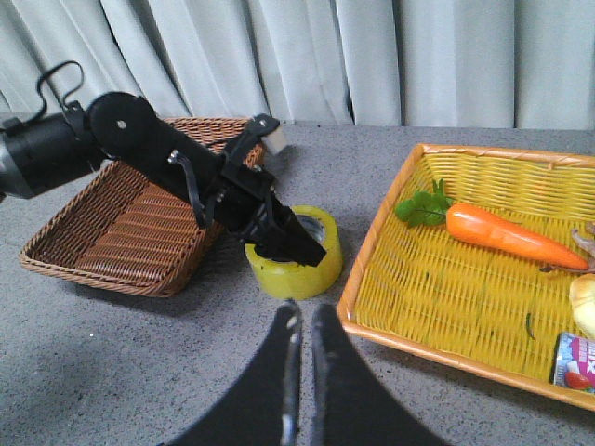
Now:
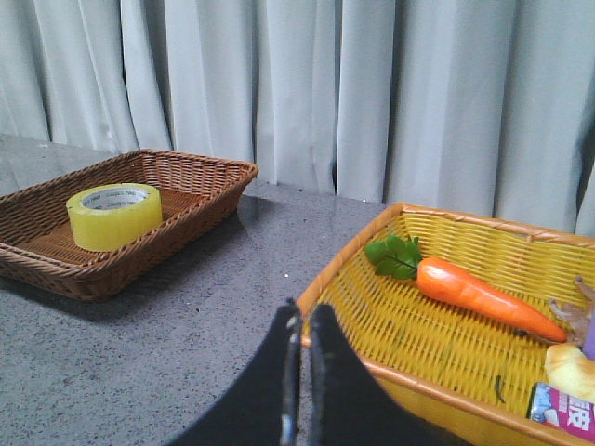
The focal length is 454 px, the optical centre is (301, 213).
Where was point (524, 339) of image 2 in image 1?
[550, 271]
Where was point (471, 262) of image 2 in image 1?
[497, 194]
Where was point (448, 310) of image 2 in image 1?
[479, 250]
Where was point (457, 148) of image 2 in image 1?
[471, 62]
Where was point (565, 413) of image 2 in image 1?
[585, 362]
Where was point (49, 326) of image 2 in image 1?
[142, 329]
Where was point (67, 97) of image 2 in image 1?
[65, 69]
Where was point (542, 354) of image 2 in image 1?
[567, 283]
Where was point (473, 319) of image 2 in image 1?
[502, 255]
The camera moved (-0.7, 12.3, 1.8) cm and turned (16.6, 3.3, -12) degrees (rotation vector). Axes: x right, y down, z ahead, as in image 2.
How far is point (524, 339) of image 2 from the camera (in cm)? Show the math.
In image 1: (550, 271)
Lens distortion: small
Corrected for the turn = (550, 271) rotated by (-16.6, -3.3, 12) degrees = (507, 463)
Disparity in y = 463 − 339 = 124 px
Pixels from centre = 463 − 213 = 250 px
Depth = (focal length × move down − pixels from centre × move ahead) / disparity = (454 × 12.3 − 250 × 1.8) / 124 = (5584.2 − 450) / 124 = 5134.2 / 124 = 41.4 cm
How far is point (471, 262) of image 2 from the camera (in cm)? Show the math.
In image 1: (497, 194)
Lens distortion: small
Corrected for the turn = (497, 194) rotated by (-16.6, -3.3, 12) degrees = (460, 366)
Disparity in y = 366 − 262 = 104 px
Pixels from centre = 366 − 213 = 153 px
Depth = (focal length × move down − pixels from centre × move ahead) / disparity = (454 × 12.3 − 153 × 1.8) / 104 = (5584.2 − 275.4) / 104 = 5308.8 / 104 = 51.0 cm
